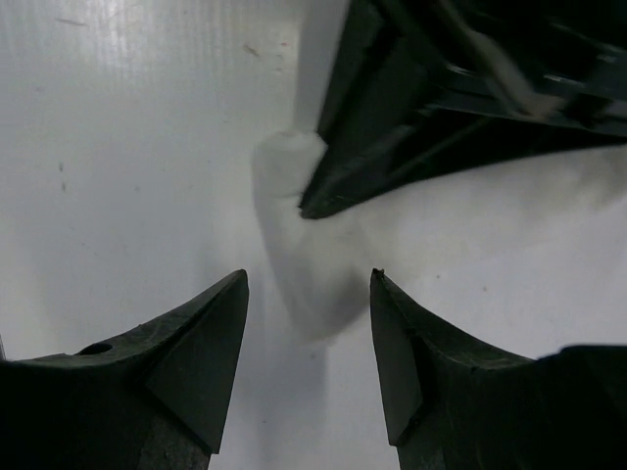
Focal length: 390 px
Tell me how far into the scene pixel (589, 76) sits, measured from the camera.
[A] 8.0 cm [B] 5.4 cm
[A]
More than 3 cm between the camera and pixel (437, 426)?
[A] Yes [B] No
[A]
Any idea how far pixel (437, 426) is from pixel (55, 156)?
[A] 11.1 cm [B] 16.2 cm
[B]
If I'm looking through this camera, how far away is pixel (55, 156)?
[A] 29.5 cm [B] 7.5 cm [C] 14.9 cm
[C]
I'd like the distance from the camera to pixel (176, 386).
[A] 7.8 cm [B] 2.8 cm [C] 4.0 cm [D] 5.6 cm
[A]
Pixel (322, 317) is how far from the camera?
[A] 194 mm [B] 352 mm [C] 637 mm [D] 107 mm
[A]
